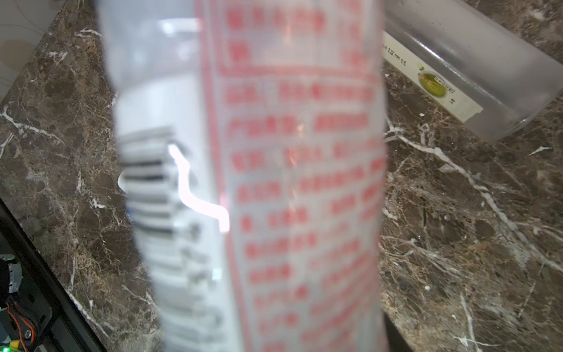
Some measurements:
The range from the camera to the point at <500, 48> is 6.5 inches.
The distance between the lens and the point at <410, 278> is 8.3 inches.
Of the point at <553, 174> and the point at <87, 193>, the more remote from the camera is the point at <87, 193>.
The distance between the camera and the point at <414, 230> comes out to 8.5 inches.
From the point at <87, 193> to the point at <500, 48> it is 19.4 inches.
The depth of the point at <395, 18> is 7.6 inches.
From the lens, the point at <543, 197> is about 7.4 inches away.
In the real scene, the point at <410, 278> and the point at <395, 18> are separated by 8.7 inches, point to point.
